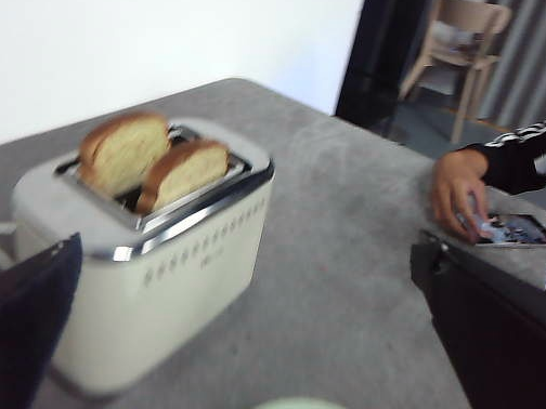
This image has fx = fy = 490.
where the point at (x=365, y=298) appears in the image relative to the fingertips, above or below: Below
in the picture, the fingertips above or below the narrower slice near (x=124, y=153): Below
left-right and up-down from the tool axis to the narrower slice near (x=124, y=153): Left: 0.12 m and down: 0.10 m
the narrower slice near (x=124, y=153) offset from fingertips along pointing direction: 0.33 m
